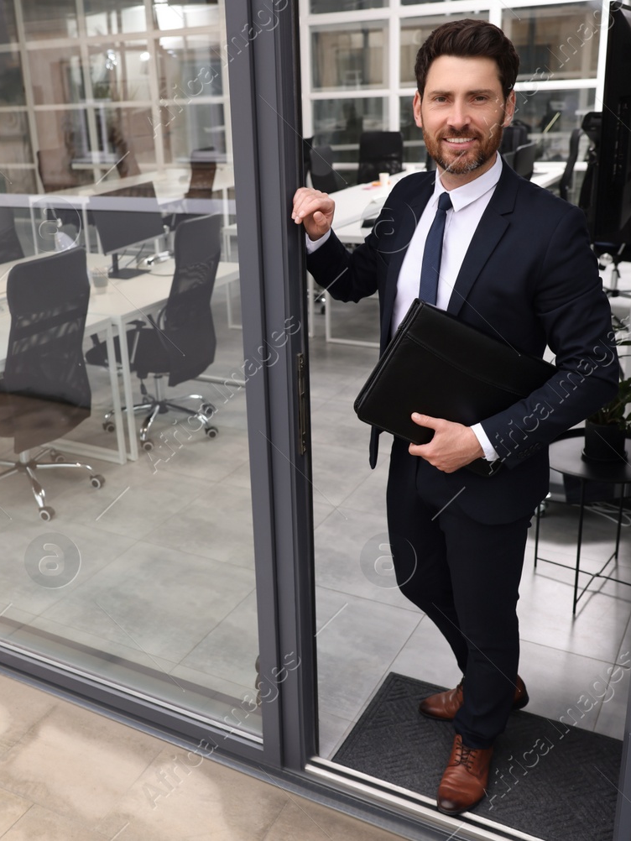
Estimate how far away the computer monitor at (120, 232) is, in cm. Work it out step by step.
Edges: (115, 190), (139, 274)
True size ≈ 20.7 cm
Size in pixels = √((139 − 115)² + (274 − 190)²) = 87 px
Focal length ≈ 910 px
Depth = focal length × true size / size in pixels = 910 × 20.7 / 87 = 216.5 cm
